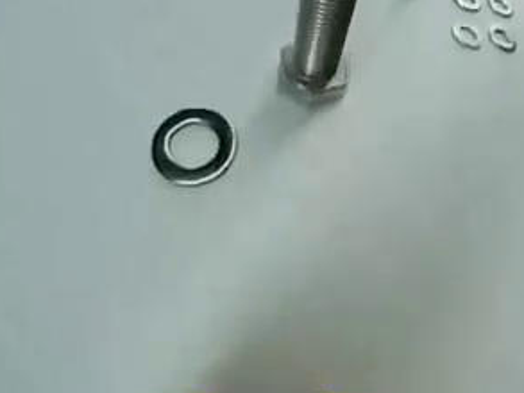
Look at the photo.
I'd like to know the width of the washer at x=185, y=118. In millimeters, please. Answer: The washer at x=185, y=118 measures 36 millimeters across.
